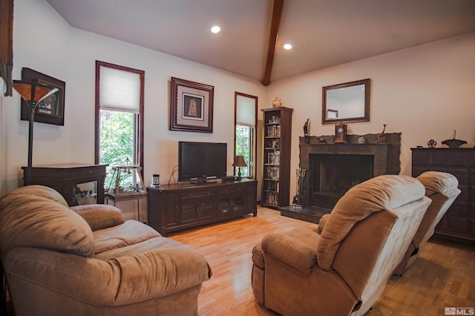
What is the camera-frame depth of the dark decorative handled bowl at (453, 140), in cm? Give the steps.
Opposite edges: (441, 143), (455, 130)
Real size parallel to the image plane ~ 28.1 cm
Apparent size = sqrt((455 - 441)**2 + (143 - 130)**2) = 19 px
Focal length ~ 260 px
Depth = focal length * real size / apparent size = 260 * 28.1 / 19 = 384.5 cm
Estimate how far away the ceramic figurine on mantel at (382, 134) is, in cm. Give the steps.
Opposite edges: (383, 124), (380, 142)
Real size parallel to the image plane ~ 32.0 cm
Apparent size = sqrt((383 - 380)**2 + (142 - 124)**2) = 18 px
Depth = focal length * real size / apparent size = 260 * 32.0 / 18 = 462.2 cm
